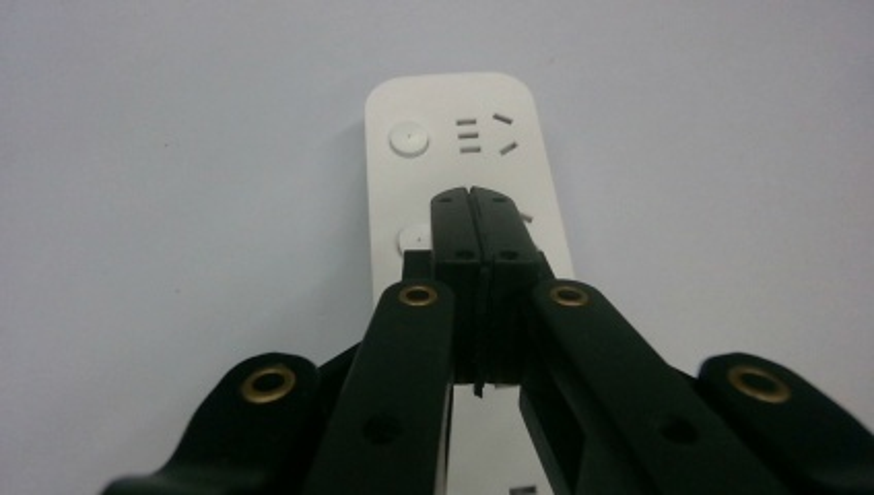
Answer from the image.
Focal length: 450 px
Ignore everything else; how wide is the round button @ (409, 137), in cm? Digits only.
1.4
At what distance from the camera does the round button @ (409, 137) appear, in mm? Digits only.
174
